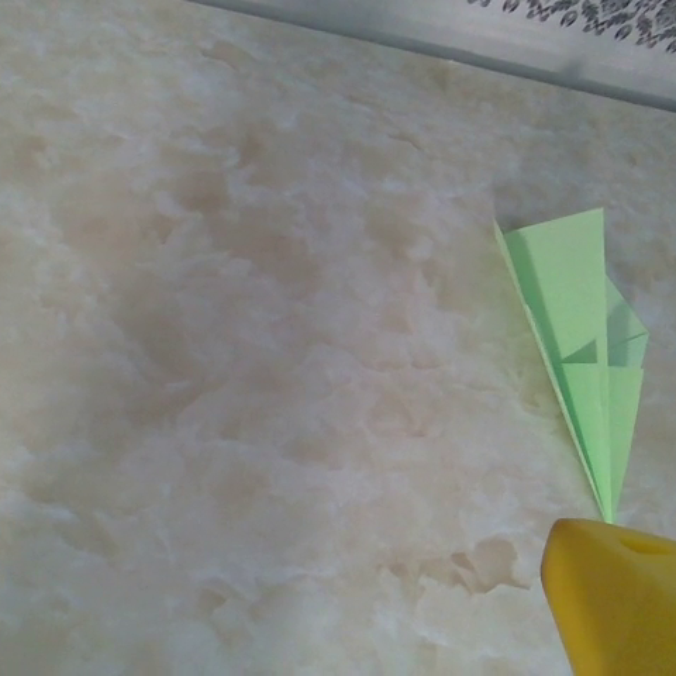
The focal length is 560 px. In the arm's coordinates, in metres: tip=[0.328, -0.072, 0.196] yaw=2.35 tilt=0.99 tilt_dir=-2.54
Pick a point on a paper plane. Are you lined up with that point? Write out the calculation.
Paper plane: at (582, 340)
Spot straight below the gripper: (159, 611)
Offset right in the image ≈ 0.240 m
Offset up in the image ≈ 0.155 m
Image right, in the arm's axes = (cos(yaw), sin(yaw)) = (cos(2.35), sin(2.35)) = (-0.703, 0.711)
Image up, in the arm's axes = (-sin(yaw), cos(yaw)) = (-0.711, -0.703)
Move = offset right · image right + offset up · image up = 0.240 · (-0.703, 0.711) + 0.155 · (-0.711, -0.703) = (-0.279, 0.062) m
Target = tip + move = (0.328, -0.072) + (-0.279, 0.062) = (0.049, -0.010) m
Distance to move = √((-0.279)² + 0.062²) = 0.286 m
Lined up (within 0.02 m)? 0.286 ≥ 0.02, so no
